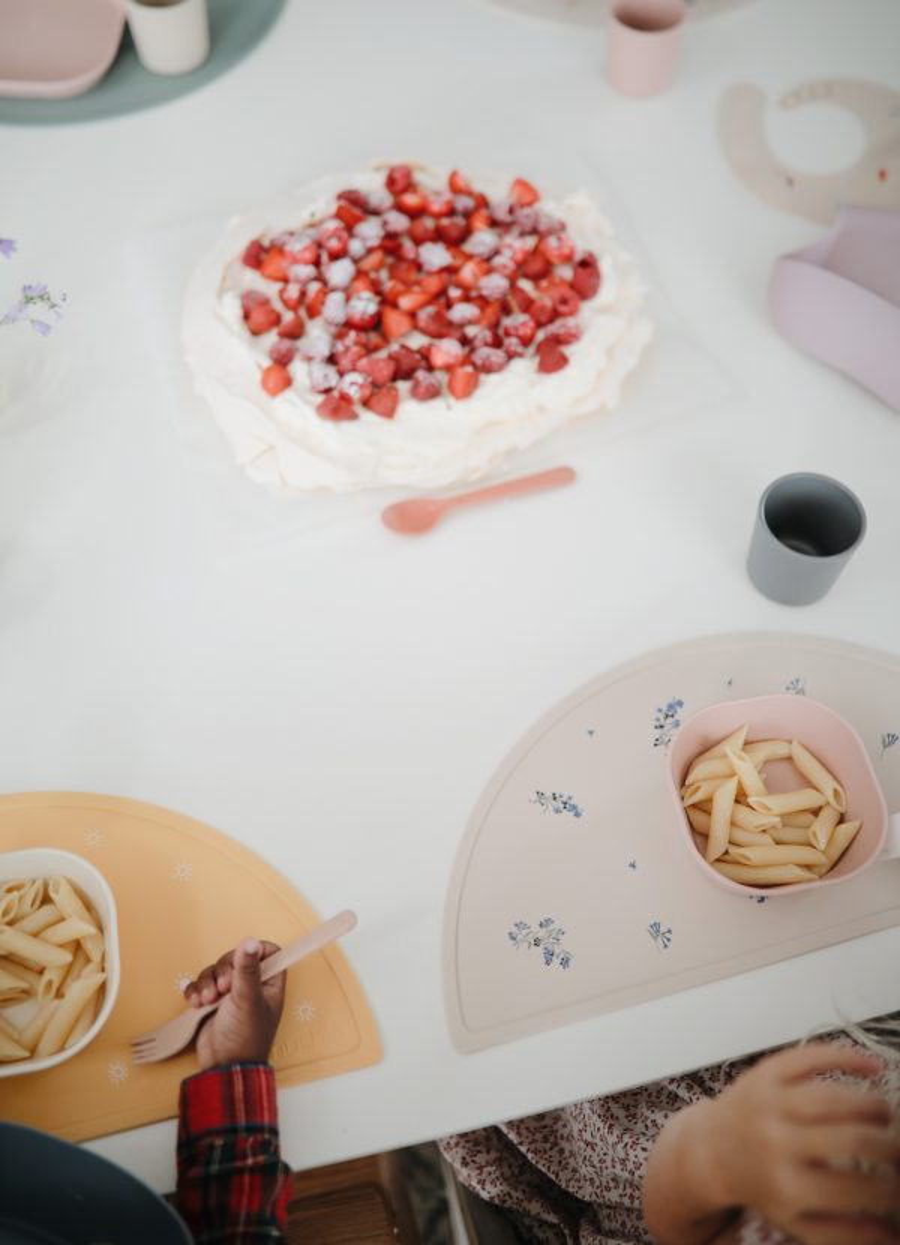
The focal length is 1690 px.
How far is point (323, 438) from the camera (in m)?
1.088
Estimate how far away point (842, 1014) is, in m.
0.937
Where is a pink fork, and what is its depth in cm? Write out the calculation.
Location: (269, 968)
Opposite edges: (134, 1061), (353, 914)
Size in pixels = sqrt((353 - 134)**2 + (1061 - 914)**2) = 264 px
Real size ~ 14.4 cm
Distance from the camera = focal length * real size / size in pixels = 1690 * 14.4 / 264 = 92.2 cm
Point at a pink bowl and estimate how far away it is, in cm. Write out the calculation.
Location: (818, 743)
Opposite edges: (687, 719), (887, 828)
Size in pixels = sqrt((887 - 687)**2 + (828 - 719)**2) = 228 px
Real size ~ 13.1 cm
Distance from the camera = focal length * real size / size in pixels = 1690 * 13.1 / 228 = 97.1 cm
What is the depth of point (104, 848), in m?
0.985
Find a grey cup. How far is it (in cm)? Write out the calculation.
Location: (803, 537)
Opposite edges: (774, 600), (831, 479)
Size in pixels = sqrt((831 - 774)**2 + (600 - 479)**2) = 134 px
Real size ~ 8.3 cm
Distance from the camera = focal length * real size / size in pixels = 1690 * 8.3 / 134 = 104.7 cm
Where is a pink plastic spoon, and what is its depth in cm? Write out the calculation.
Location: (438, 507)
Opposite edges: (384, 522), (573, 471)
Size in pixels = sqrt((573 - 384)**2 + (522 - 471)**2) = 196 px
Real size ~ 12.7 cm
Distance from the camera = focal length * real size / size in pixels = 1690 * 12.7 / 196 = 109.5 cm
